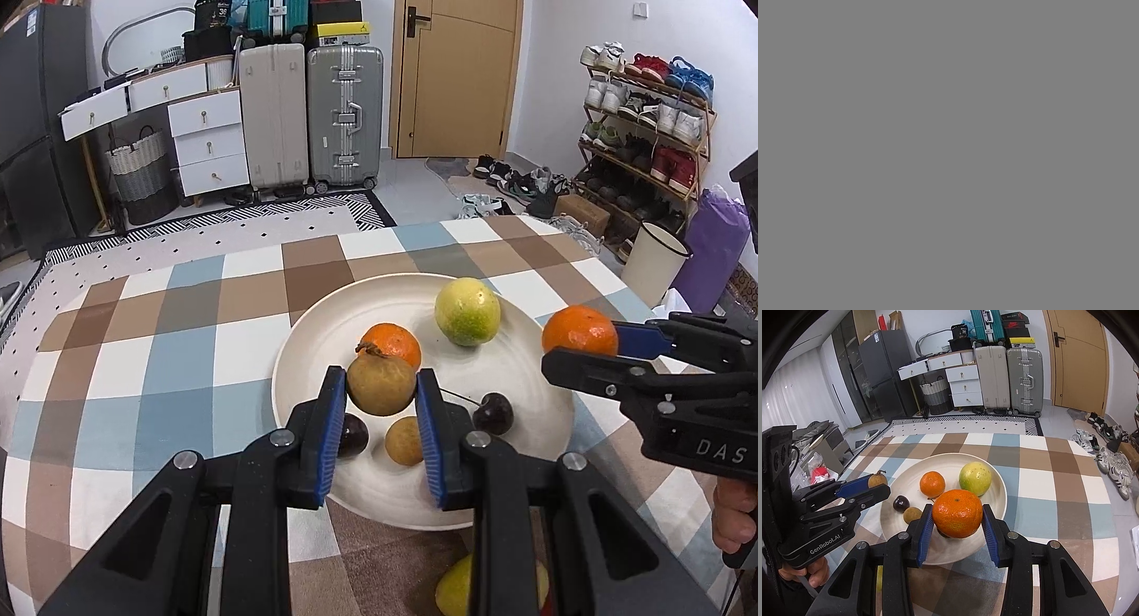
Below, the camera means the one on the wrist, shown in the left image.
- distance from camera to pixel (115, 348)?
[A] 15.1 cm [B] 48.1 cm [C] 26.9 cm [D] 8.5 cm
- C
- Depth estimate for the white bin @ (654, 266), please.
[A] 54.6 cm [B] 28.7 cm [C] 104.1 cm
- C
- If you stretched a string from the checked tablecloth @ (154, 364) straight to the white plate @ (311, 342), how long would it be?
[A] 8.2 cm [B] 16.9 cm [C] 4.0 cm [D] 34.9 cm
- B
- how far apart the white bin @ (654, 266) and pixel (561, 210)
[A] 44.9 cm [B] 30.8 cm [C] 65.4 cm
- C
- What is the depth value of the brown longan @ (381, 385)?
[A] 15.8 cm [B] 10.3 cm [C] 6.7 cm [D] 4.4 cm
- B
- Would you say pixel (561, 210) lies more than 110 cm from where the camera is?
[A] Yes [B] No
- A
- I'd like to know the distance between pixel (115, 348) and the loose longan @ (404, 441).
[A] 18.7 cm [B] 10.9 cm [C] 54.9 cm [D] 32.1 cm
- D
- From where the camera is, is the loose longan @ (404, 441) the more distant one compared to the white plate @ (311, 342)?
[A] No [B] Yes
- A
